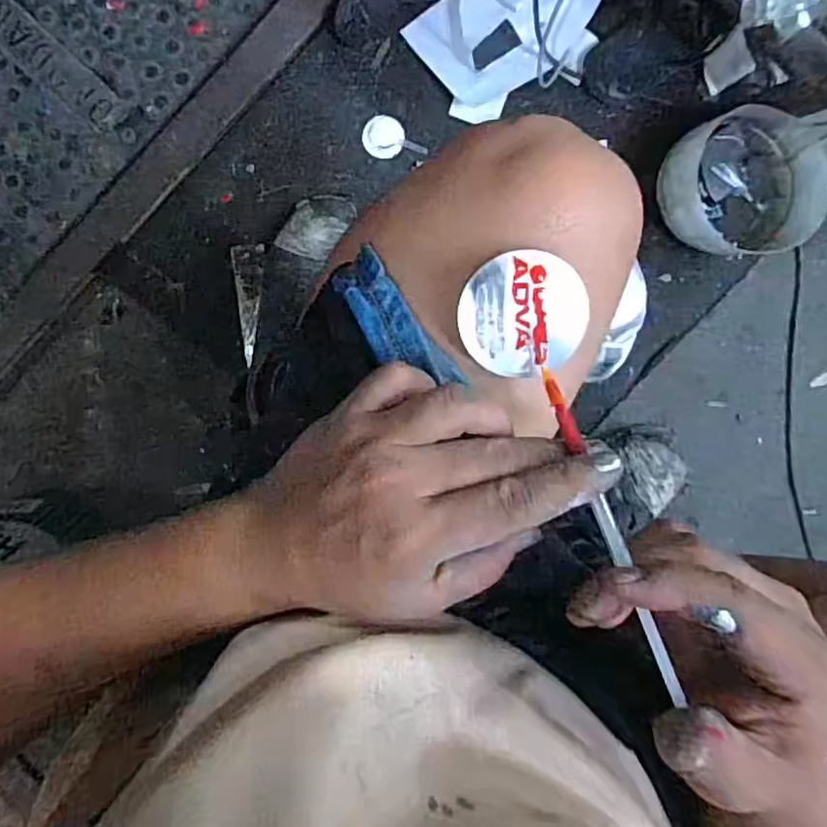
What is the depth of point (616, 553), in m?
0.249
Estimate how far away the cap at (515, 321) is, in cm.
28.0
